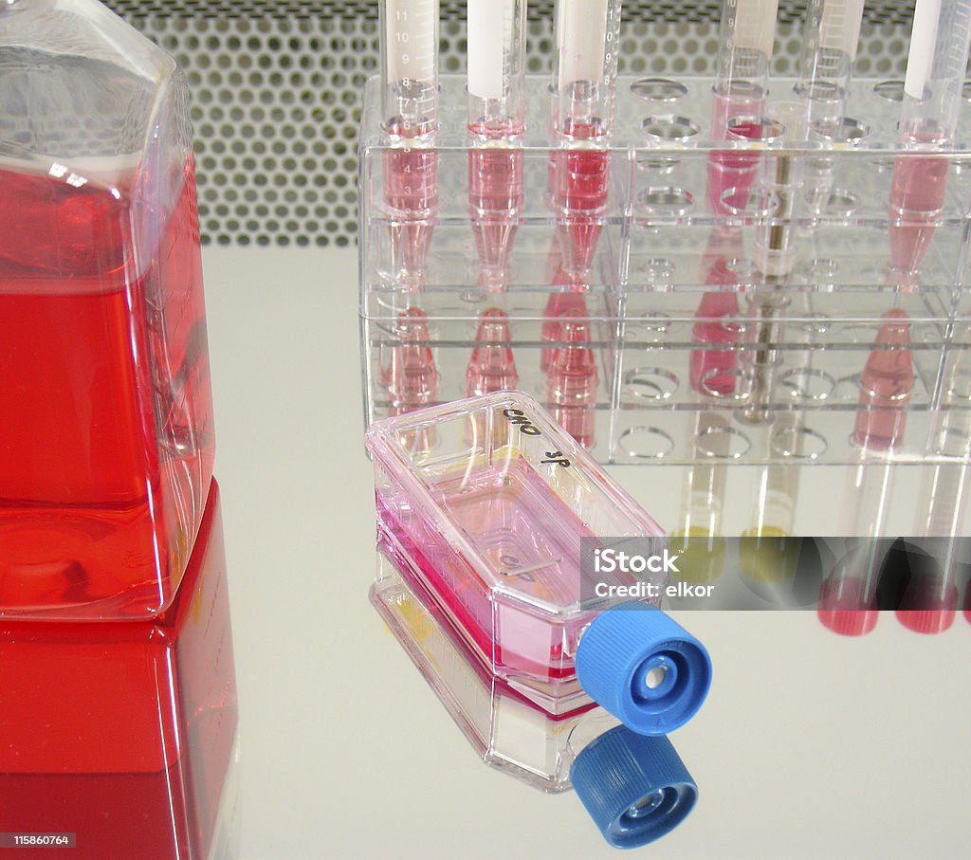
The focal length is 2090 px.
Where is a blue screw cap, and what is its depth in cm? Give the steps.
Position in the image: (644, 667)
Opposite edges: (591, 624), (696, 711)
Size in pixels = sqrt((696 - 591)**2 + (711 - 624)**2) = 136 px
Physical size ~ 2.6 cm
Distance = focal length * physical size / size in pixels = 2090 * 2.6 / 136 = 40.0 cm
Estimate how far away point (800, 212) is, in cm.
51.6
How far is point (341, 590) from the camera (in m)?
0.46
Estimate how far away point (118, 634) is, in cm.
43.6
